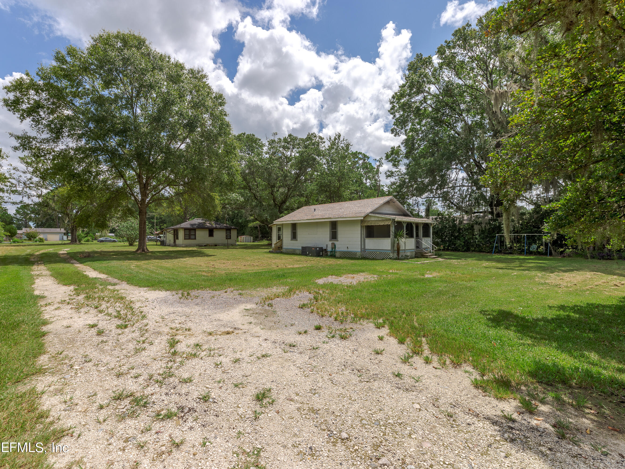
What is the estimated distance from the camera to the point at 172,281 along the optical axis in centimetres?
963

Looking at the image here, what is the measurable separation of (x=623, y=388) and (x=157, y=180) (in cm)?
2562

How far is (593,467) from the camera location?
7.24 ft

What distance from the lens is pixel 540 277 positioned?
10991 millimetres

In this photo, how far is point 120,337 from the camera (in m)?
4.50

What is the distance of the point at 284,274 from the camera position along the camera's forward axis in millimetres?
11632

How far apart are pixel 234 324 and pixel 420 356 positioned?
3340 mm

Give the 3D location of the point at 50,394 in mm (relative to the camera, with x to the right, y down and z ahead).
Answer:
(-2786, 1695, 2815)

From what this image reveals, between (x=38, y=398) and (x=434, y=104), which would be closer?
(x=38, y=398)

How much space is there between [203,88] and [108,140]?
27.1 feet

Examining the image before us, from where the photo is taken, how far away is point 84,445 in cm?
215

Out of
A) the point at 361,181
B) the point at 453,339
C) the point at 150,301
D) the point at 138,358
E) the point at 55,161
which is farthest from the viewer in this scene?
the point at 361,181

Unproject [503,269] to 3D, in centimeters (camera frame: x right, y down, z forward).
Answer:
(887, 164, 1345)

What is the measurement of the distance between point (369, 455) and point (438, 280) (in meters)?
8.85

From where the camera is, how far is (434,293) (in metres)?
8.04

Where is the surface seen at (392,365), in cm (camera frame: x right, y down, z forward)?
(107, 179, 385)

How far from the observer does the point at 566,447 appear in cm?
242

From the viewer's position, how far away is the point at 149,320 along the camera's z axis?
5398 mm

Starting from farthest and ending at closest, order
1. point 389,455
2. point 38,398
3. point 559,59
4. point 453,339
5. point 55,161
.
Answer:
point 55,161 > point 559,59 > point 453,339 > point 38,398 > point 389,455

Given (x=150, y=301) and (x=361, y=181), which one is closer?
(x=150, y=301)

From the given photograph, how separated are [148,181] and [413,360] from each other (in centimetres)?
2357

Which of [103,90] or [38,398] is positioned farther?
[103,90]

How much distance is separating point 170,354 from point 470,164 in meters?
25.4
